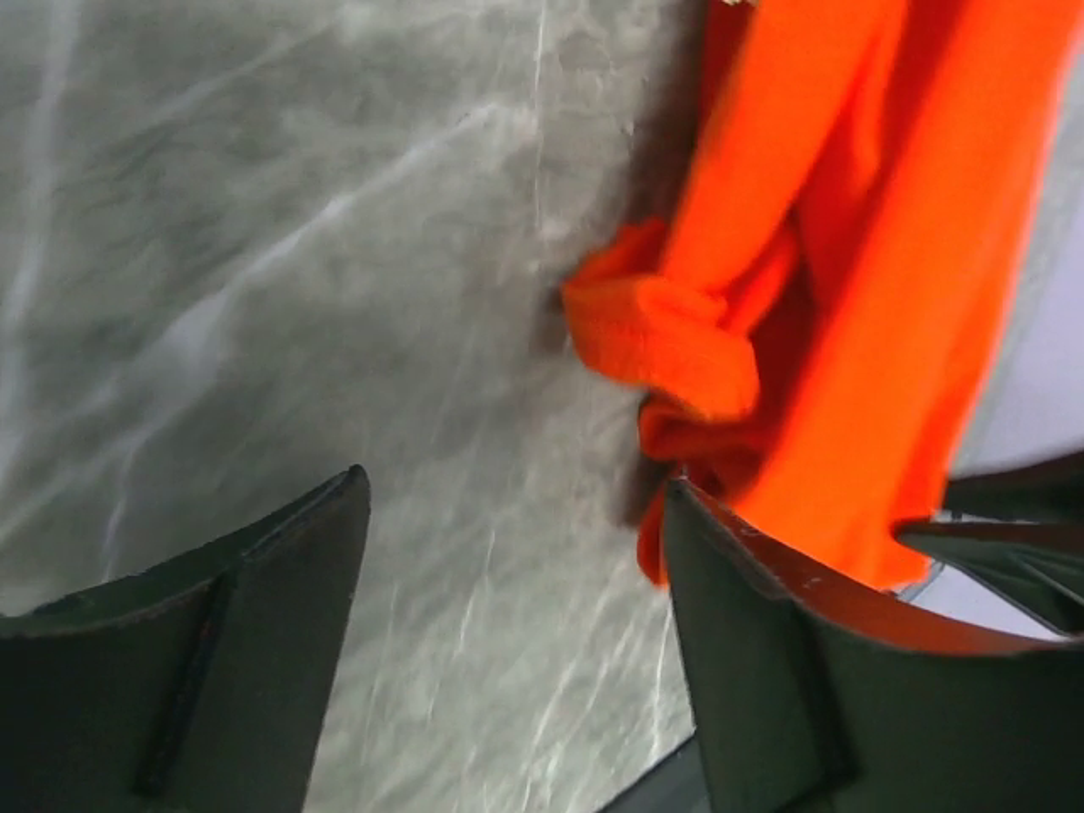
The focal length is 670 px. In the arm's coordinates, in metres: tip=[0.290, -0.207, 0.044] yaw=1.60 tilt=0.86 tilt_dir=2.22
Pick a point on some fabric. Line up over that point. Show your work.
Fabric: pixel (807, 322)
Going straight down, the gripper lands at: (430, 440)
Error right in the image ≈ 0.089 m
Error up in the image ≈ 0.025 m
Image right, in the arm's axes = (cos(yaw), sin(yaw)) = (cos(1.60), sin(1.60)) = (-0.029, 1.000)
Image up, in the arm's axes = (-sin(yaw), cos(yaw)) = (-1.000, -0.029)
Move = error right · image right + error up · image up = 0.089 · (-0.029, 1.000) + 0.025 · (-1.000, -0.029) = (-0.028, 0.088) m
Target = tip + move = (0.290, -0.207) + (-0.028, 0.088) = (0.262, -0.119) m
Distance to move = √((-0.028)² + 0.088²) = 0.092 m
Already lined up (within 0.02 m)? 0.092 ≥ 0.02, so no
